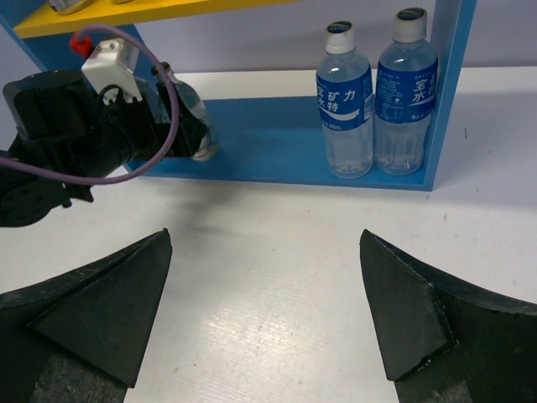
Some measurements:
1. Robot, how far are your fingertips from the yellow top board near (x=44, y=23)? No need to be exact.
roughly 16 in
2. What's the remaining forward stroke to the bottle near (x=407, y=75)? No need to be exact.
roughly 9 in
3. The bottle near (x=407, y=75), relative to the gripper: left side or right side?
right
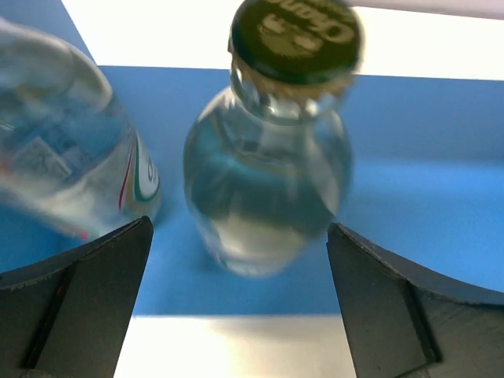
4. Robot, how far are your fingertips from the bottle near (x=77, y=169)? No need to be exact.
roughly 3 in
